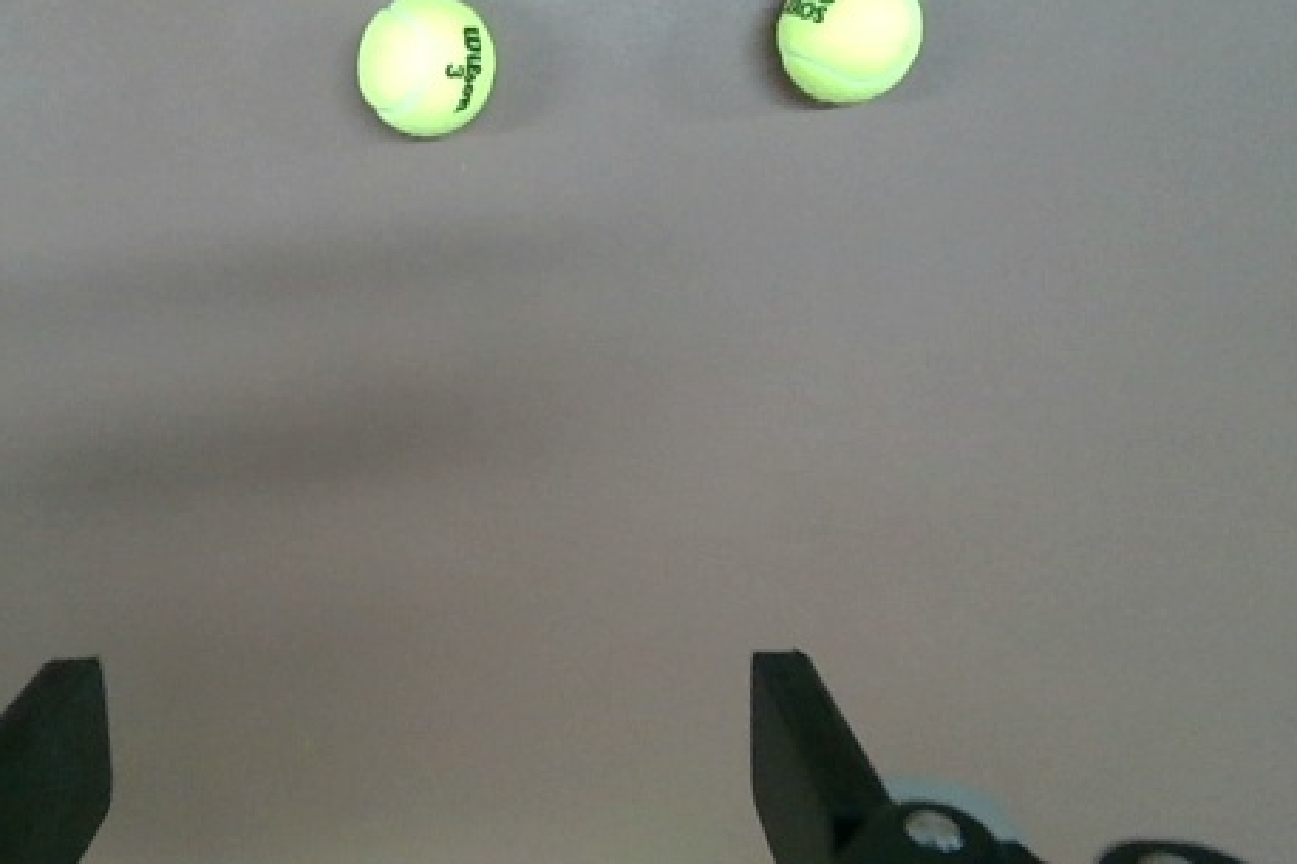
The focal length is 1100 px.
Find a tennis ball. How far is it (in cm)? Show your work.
Location: (850, 21)
Edges: (777, 32), (921, 32)
Size in the image = 921 − 777 = 144 px
Actual size ≈ 6.6 cm
Distance from the camera = focal length × actual size ÷ size in the image = 1100 × 6.6 ÷ 144 = 50.4 cm
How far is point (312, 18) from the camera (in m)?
0.569
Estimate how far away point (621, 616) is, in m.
0.624
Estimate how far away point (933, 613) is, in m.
0.619
